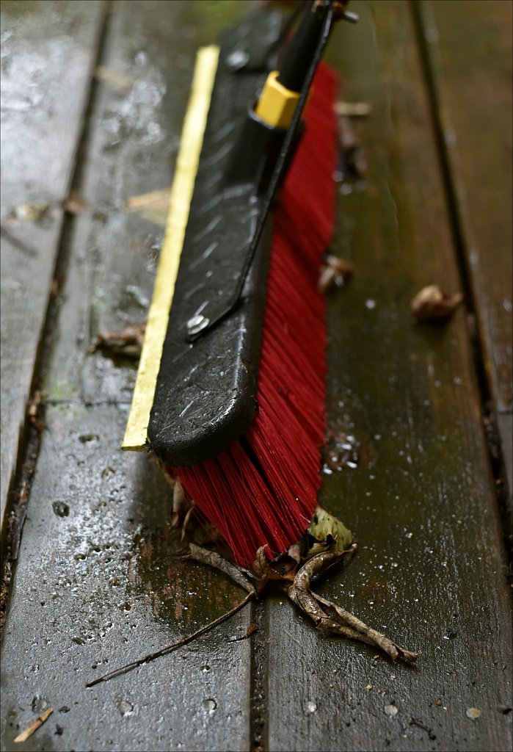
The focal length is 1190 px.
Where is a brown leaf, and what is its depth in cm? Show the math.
Location: (333, 612)
Opposite edges: (297, 572), (415, 659)
Size in pixels = √((415 - 297)² + (659 - 572)²) = 147 px
Real size ≈ 8.5 cm
Depth = focal length × real size / size in pixels = 1190 × 8.5 / 147 = 68.8 cm
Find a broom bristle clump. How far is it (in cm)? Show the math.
Location: (289, 366)
Opposite edges: (252, 561), (330, 72)
Size in pixels = √((330 - 252)² + (561 - 72)²) = 495 px
Real size ≈ 31.4 cm
Depth = focal length × real size / size in pixels = 1190 × 31.4 / 495 = 75.5 cm
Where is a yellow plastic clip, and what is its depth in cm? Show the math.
Location: (277, 103)
Opposite edges: (274, 70), (279, 127)
Size in pixels = √((279 - 274)² + (127 - 70)²) = 57 px
Real size ≈ 3.8 cm
Depth = focal length × real size / size in pixels = 1190 × 3.8 / 57 = 79.3 cm
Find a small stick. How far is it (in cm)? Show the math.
Location: (171, 646)
Opposite edges: (86, 685), (254, 595)
Size in pixels = √((254 - 86)² + (685 - 595)²) = 191 px
Real size ≈ 10.9 cm
Depth = focal length × real size / size in pixels = 1190 × 10.9 / 191 = 67.9 cm
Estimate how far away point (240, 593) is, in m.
0.703
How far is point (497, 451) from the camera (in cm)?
78.0
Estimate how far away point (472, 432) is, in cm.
78.8
